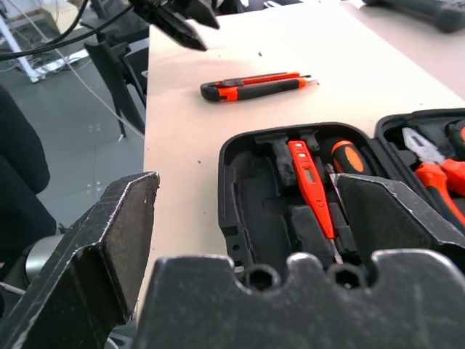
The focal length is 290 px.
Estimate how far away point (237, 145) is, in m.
0.282
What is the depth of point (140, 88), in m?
1.125
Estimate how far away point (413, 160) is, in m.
0.248
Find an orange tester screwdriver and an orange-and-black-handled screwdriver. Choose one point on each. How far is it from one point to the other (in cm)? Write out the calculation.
Orange tester screwdriver: pixel (310, 185), depth: about 24.0 cm
Orange-and-black-handled screwdriver: pixel (349, 161), depth: about 25.0 cm
Difference in the image plane: about 4.2 cm
Depth difference = 25.0 - 24.0 = 1.0 cm
Total distance = sqrt(difference in the image plane^2 + depth difference^2) = sqrt(4.2^2 + 1.0^2) = 4.3 cm
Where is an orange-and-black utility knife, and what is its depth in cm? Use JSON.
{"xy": [241, 89], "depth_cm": 36.7}
